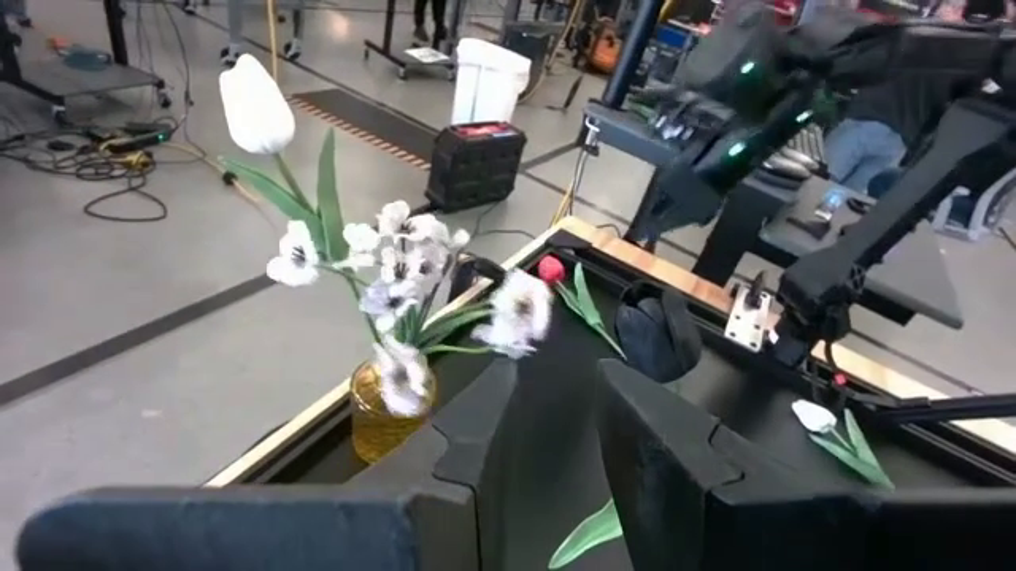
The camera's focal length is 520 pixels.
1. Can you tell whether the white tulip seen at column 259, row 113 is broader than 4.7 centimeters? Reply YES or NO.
NO
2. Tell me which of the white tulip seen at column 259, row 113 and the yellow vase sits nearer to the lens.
The white tulip
